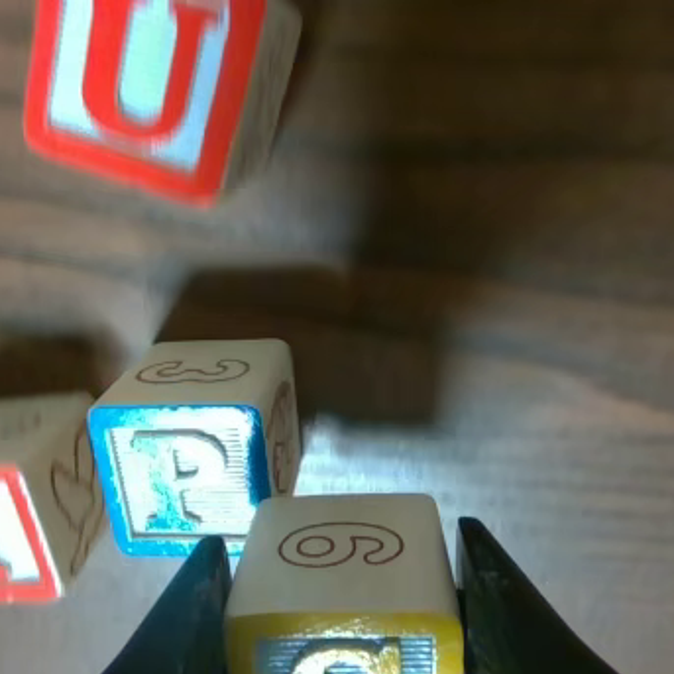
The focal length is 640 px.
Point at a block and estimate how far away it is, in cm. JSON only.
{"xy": [340, 610], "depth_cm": 7.5}
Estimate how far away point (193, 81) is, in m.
0.085
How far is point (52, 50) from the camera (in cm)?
8.6
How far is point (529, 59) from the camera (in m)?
0.106
